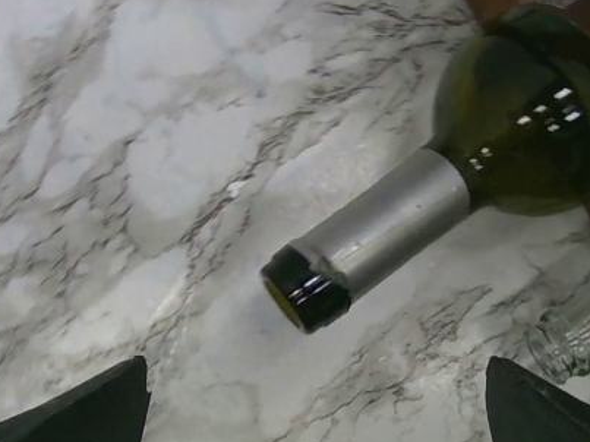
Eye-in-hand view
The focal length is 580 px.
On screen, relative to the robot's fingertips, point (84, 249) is higher.
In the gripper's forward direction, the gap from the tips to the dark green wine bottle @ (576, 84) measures 8.6 cm.
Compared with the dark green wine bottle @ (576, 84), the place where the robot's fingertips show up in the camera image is lower.
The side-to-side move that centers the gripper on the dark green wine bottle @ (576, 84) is 8.1 cm to the right.
